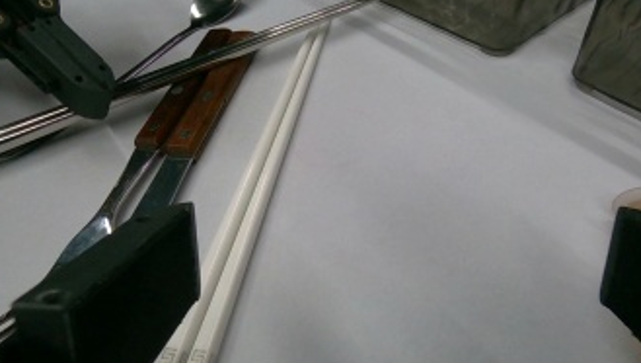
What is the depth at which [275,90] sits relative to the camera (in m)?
0.226

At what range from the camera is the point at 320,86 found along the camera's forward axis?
8.72 inches

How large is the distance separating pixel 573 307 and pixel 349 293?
0.071 meters

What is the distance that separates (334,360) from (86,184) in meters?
0.143

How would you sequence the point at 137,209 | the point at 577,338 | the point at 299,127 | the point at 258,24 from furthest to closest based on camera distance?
the point at 258,24
the point at 299,127
the point at 137,209
the point at 577,338

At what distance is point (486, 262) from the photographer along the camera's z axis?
0.462ft

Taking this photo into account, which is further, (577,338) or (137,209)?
(137,209)

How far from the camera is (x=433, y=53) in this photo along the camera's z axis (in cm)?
22.4

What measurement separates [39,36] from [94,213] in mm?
77

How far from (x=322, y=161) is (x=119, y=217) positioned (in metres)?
0.087

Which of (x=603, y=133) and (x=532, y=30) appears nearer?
(x=603, y=133)

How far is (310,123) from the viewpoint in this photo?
0.204 meters

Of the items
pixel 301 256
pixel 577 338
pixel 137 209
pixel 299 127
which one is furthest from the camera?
pixel 299 127

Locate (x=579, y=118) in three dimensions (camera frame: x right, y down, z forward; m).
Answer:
(0.113, -0.028, 0.176)

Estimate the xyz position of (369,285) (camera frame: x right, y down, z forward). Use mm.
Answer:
(17, 36, 143)

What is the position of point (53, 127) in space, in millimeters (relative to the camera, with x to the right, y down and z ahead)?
(-128, -26, 215)

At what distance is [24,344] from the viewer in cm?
5.7

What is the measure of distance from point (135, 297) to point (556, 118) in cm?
17.8

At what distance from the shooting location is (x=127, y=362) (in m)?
0.068

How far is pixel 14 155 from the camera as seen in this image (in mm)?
226

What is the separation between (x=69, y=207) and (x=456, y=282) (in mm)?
166

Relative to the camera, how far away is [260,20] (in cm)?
27.9

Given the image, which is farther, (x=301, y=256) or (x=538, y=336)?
(x=301, y=256)
